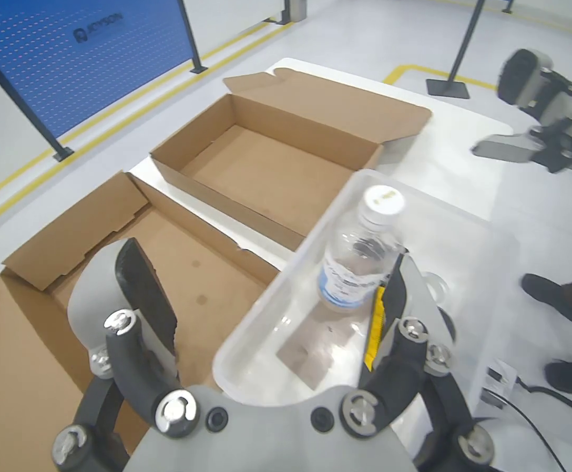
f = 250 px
> i need the depth for the surface at (183, 272)
A: 557 mm
B: 357 mm
B: 357 mm
> Compute the depth of the surface at (333, 237) in camera coordinates.
A: 155 mm
B: 360 mm
C: 547 mm
D: 236 mm
D: 236 mm
> For my depth test, please say which of the surface at (267, 322) and the surface at (460, 84) is the farther object.
A: the surface at (267, 322)
B: the surface at (460, 84)
B: the surface at (460, 84)
